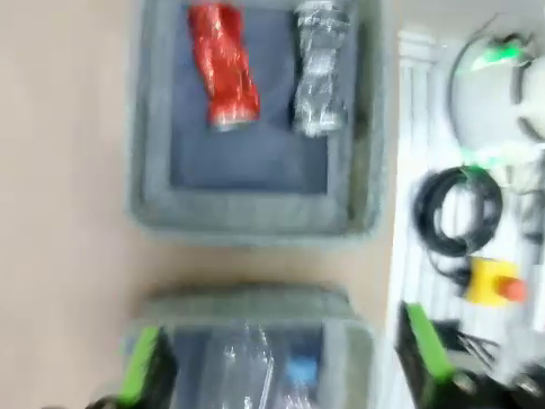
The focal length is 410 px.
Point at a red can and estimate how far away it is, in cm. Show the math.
Position in the image: (222, 62)
Endpoints: (197, 68), (248, 56)
Span in the image = √((248 − 197)² + (68 − 56)²) = 52 px
Real span ≈ 4.8 cm
Depth = focal length × real span / span in the image = 410 × 4.8 / 52 = 37.8 cm
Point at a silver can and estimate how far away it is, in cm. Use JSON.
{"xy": [319, 69], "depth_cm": 36.5}
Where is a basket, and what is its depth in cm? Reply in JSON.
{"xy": [256, 216], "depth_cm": 40.0}
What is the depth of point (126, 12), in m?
0.374
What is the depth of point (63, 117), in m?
0.373
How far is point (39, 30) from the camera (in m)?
0.358
